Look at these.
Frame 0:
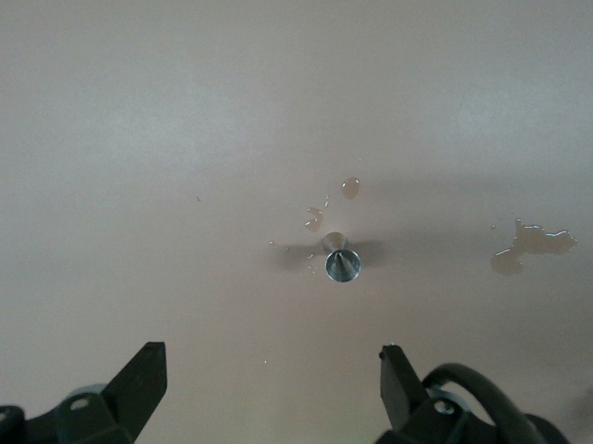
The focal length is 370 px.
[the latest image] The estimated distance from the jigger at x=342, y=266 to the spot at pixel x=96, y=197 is 16.1 in.
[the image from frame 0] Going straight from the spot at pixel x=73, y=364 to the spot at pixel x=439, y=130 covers 29.2 in.
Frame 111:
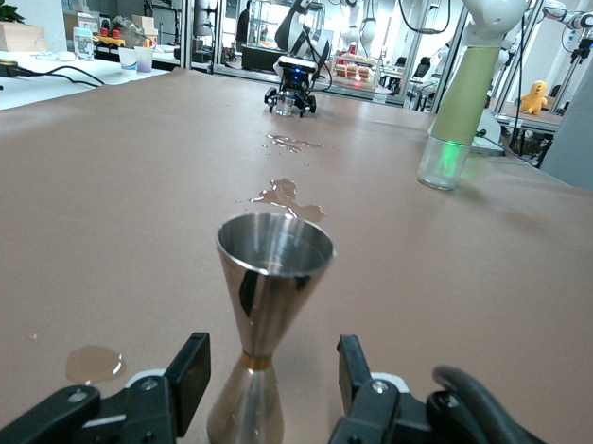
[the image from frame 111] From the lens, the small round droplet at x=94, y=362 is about 8.5 in away.
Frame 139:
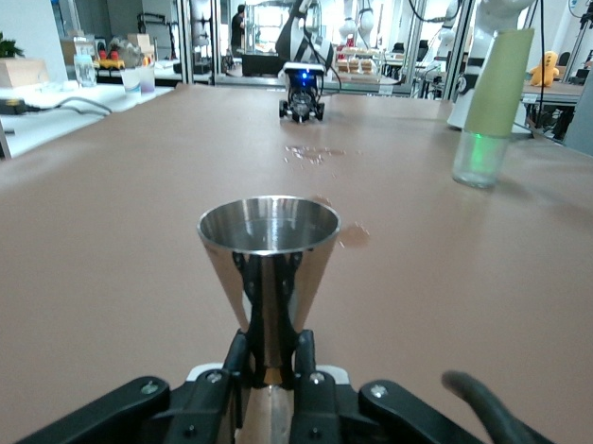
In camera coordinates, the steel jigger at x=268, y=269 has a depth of 4.3 in.
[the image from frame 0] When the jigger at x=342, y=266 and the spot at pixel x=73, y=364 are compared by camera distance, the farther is the spot at pixel x=73, y=364.
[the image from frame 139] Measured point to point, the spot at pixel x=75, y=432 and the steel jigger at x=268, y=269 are 2.5 in apart.
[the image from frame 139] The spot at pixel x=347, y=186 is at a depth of 22.6 in.
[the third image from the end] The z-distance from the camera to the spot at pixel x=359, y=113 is 22.5 in.
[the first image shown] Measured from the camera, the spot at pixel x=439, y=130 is 22.7 in away.
